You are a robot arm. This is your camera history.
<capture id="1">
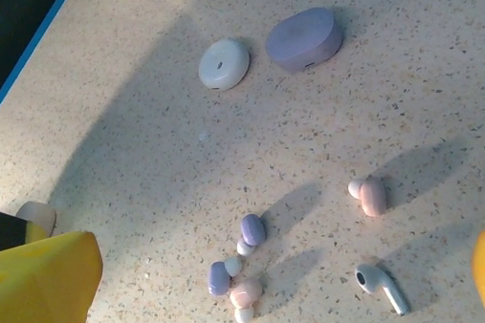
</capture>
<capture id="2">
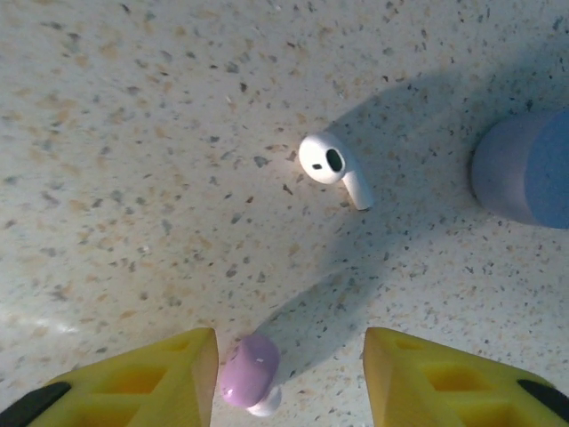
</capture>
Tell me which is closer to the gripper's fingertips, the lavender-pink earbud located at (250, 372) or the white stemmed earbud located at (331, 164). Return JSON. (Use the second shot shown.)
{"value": "lavender-pink earbud"}

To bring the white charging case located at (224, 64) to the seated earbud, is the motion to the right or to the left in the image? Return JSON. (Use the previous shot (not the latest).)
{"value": "right"}

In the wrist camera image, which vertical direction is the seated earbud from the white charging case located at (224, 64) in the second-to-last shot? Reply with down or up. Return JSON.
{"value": "down"}

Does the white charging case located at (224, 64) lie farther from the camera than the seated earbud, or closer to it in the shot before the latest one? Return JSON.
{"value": "farther"}

